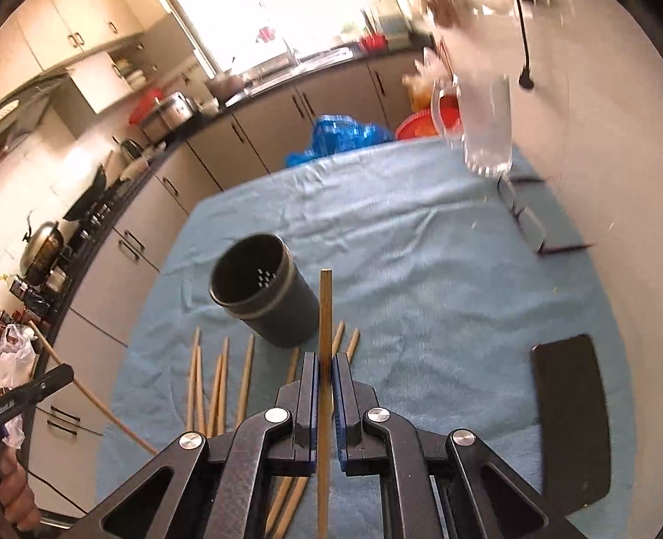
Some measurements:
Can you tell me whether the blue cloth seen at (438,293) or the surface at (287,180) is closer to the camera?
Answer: the blue cloth seen at (438,293)
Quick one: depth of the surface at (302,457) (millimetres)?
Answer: approximately 62 mm
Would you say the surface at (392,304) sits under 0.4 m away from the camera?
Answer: yes
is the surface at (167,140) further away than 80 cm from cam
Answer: yes
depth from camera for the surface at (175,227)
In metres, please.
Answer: approximately 1.231 m
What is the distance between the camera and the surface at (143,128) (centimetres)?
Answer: approximately 120.7 cm
